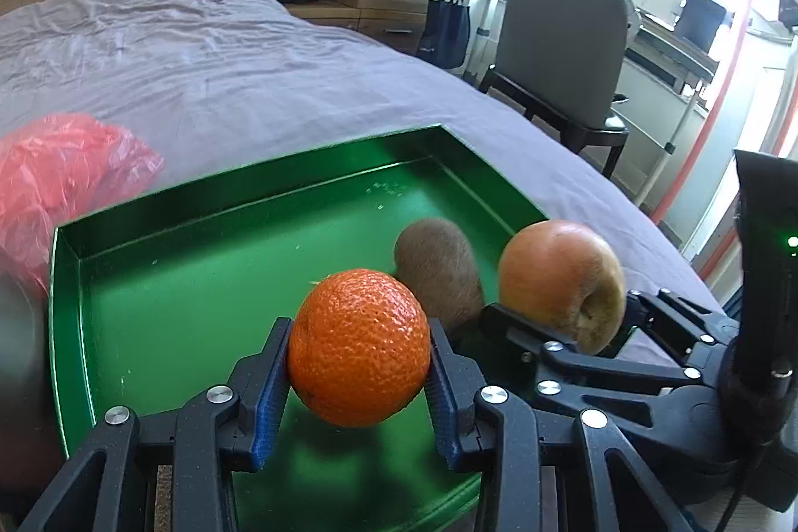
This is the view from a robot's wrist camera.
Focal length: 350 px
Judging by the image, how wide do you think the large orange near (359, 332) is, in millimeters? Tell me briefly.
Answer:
In reality, the large orange near (359, 332) is 39 millimeters wide.
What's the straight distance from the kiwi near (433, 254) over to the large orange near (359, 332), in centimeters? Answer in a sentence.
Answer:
The vector from the kiwi near (433, 254) to the large orange near (359, 332) has a length of 9.9 centimeters.
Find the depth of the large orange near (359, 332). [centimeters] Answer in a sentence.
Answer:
The large orange near (359, 332) has a depth from the camera of 8.7 centimeters.
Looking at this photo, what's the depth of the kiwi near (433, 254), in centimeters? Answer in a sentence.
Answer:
The distance from the camera to the kiwi near (433, 254) is 17.6 centimeters.
